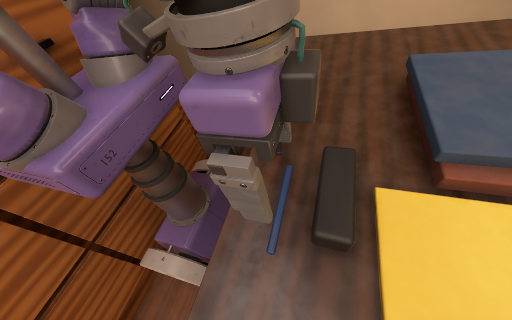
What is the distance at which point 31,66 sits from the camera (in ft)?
1.251

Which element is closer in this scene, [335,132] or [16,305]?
[335,132]

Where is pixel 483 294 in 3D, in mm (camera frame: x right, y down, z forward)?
(275, 162, 239)

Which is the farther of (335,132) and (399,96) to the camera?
(399,96)

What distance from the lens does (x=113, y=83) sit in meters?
0.451

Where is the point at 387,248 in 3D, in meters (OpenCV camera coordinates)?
(0.190, 0.128, 0.287)

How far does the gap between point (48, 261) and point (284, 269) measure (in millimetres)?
756

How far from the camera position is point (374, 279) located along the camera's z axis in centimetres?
27.9

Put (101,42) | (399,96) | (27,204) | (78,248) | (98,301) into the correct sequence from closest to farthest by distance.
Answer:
(101,42) → (399,96) → (27,204) → (78,248) → (98,301)

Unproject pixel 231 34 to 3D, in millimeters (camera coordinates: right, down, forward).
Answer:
(-10, -53, 84)

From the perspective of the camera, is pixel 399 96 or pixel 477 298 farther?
pixel 399 96

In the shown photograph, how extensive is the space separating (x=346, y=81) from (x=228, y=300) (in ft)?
1.965

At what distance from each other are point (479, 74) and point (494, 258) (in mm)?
365

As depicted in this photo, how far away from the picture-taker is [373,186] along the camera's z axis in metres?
0.364

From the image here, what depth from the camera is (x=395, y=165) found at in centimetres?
38.2

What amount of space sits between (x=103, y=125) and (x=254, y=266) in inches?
14.45

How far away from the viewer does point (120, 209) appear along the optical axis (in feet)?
2.698

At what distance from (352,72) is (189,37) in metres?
0.632

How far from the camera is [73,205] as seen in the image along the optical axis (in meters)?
0.654

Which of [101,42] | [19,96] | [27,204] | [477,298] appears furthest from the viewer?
[27,204]

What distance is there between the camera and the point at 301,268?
0.304 metres

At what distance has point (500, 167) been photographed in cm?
30.9

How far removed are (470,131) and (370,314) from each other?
328mm
